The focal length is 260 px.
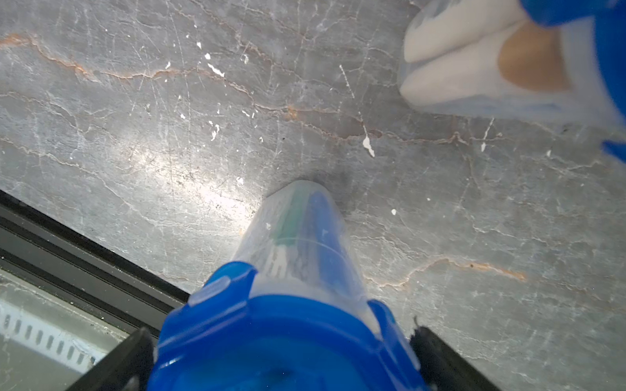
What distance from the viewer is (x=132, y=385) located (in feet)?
0.25

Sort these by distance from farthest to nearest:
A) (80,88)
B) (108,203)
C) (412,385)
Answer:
(108,203) → (80,88) → (412,385)

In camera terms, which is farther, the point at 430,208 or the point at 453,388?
the point at 430,208

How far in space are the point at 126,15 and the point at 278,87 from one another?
11.7 centimetres

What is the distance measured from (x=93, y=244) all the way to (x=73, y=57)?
0.14 metres

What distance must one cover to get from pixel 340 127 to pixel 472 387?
161 millimetres

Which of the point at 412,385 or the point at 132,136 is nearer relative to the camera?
the point at 412,385

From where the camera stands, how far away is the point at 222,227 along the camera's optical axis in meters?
0.22

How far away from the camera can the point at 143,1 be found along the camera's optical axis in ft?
0.55

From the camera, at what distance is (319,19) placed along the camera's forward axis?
0.18 meters

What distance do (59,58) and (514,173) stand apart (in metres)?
0.35

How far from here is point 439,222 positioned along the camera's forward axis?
8.97 inches

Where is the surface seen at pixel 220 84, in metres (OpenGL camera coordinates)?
(-0.069, 0.077, -0.187)

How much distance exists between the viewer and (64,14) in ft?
0.55

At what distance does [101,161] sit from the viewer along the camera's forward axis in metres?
0.20

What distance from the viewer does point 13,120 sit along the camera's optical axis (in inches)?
7.13

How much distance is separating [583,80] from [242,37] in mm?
177

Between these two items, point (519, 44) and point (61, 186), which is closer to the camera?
point (519, 44)

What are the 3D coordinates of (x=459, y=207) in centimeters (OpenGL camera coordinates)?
(11.5, -0.9, -22.6)

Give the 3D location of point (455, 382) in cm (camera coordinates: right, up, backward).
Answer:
(3.8, -4.7, -7.7)

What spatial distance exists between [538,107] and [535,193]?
16.7cm

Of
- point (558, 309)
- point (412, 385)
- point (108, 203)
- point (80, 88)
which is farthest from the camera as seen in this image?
point (558, 309)

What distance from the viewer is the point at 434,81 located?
143 millimetres
